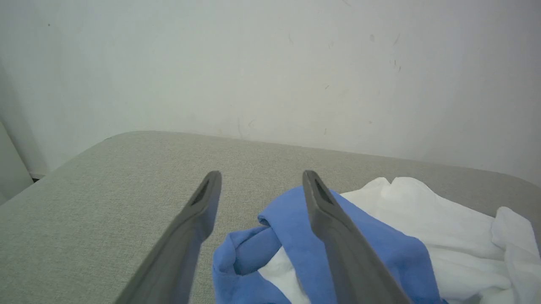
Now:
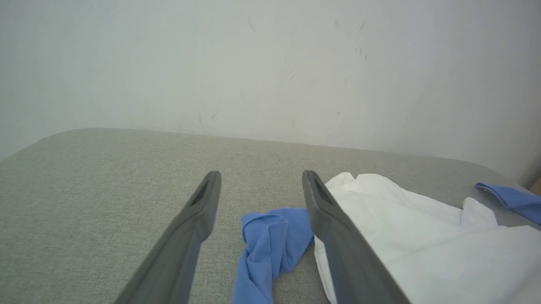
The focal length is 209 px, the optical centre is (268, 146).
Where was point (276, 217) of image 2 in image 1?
hidden
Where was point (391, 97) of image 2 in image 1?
[424, 107]
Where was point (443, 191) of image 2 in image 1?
[478, 200]
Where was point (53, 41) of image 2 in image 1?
[117, 54]
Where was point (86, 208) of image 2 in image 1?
[160, 197]
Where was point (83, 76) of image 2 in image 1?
[140, 85]
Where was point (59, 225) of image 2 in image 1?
[141, 209]
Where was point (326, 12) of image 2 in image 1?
[362, 27]
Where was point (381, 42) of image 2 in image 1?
[415, 54]
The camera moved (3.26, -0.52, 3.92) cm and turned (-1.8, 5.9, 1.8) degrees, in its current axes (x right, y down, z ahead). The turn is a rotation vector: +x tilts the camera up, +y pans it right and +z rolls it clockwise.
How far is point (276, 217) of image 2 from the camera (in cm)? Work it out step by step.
In image 1: hidden, so can't triangulate
Estimated depth ≈ 18.8 cm
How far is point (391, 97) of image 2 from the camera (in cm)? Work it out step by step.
In image 1: (424, 107)
Lens distortion: small
With the camera's turn undone = (424, 107) rotated by (1.8, -5.9, -1.8) degrees = (392, 99)
Shift in y = 99 - 97 = 2 px, too small to triangulate
Estimated depth ≈ 58.2 cm
